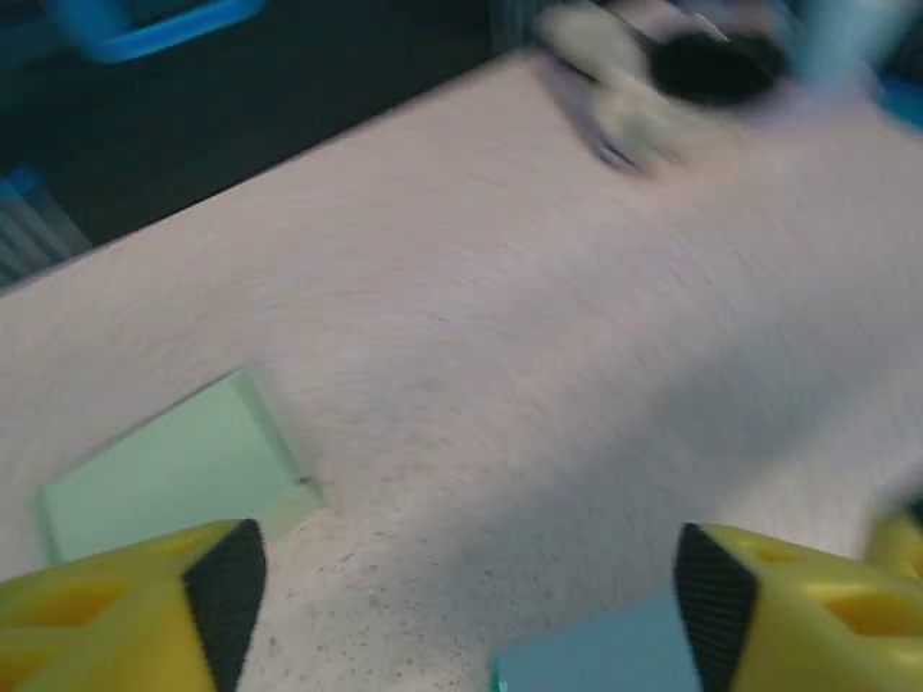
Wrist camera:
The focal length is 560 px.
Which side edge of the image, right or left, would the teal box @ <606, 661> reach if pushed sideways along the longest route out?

left

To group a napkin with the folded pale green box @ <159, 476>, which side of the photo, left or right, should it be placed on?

left

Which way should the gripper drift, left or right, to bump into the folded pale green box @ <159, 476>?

left

